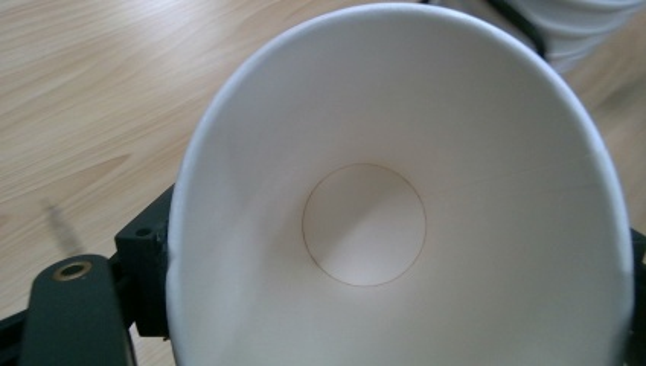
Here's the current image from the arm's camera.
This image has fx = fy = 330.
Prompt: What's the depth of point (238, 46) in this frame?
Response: 273mm

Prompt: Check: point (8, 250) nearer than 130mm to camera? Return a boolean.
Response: False

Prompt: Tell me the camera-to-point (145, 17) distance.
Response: 268mm

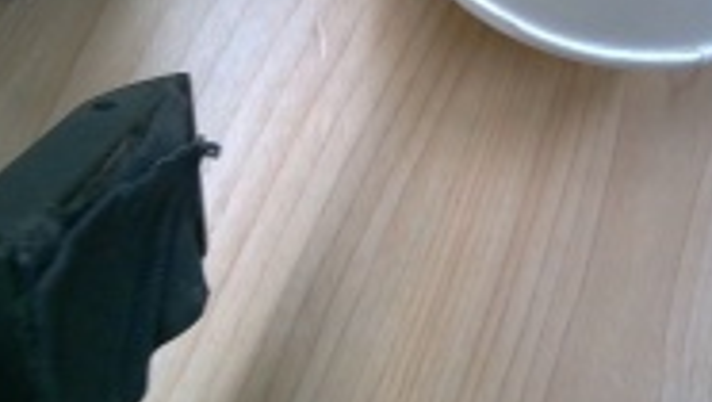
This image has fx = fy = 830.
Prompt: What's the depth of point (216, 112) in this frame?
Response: 172mm

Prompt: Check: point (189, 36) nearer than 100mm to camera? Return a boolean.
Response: False

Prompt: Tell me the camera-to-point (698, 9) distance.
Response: 143mm

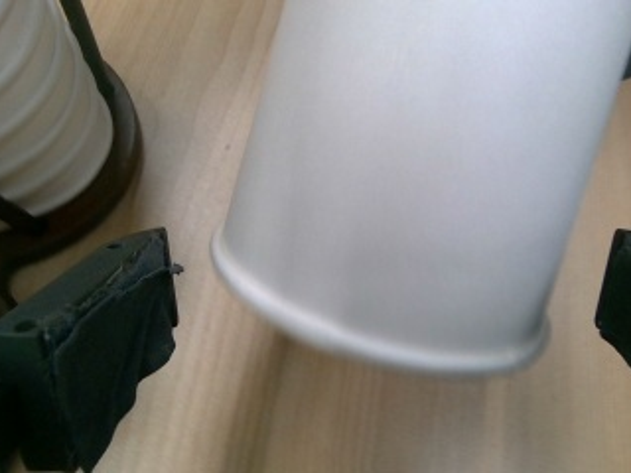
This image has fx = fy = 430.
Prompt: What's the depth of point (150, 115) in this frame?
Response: 199mm

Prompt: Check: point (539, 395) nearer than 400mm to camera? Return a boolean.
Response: True

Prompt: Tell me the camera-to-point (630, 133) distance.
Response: 226mm

